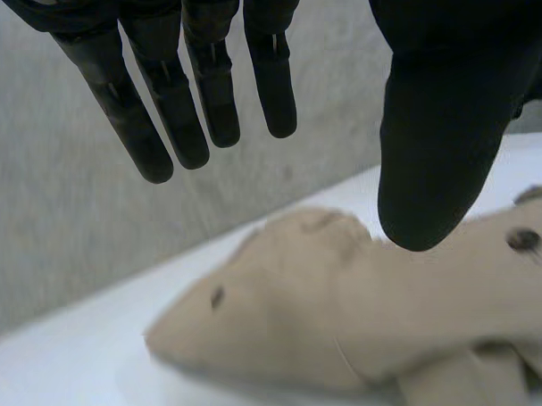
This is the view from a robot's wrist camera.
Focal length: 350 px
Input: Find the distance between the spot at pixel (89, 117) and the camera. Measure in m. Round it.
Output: About 0.62 m.
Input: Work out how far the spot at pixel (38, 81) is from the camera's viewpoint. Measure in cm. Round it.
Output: About 59 cm.
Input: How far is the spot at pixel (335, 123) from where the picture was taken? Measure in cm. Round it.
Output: About 83 cm.
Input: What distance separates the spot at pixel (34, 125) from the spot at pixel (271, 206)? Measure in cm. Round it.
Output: About 47 cm.
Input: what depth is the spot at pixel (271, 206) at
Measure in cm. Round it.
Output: About 79 cm.
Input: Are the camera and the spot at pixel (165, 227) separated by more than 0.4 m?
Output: Yes.
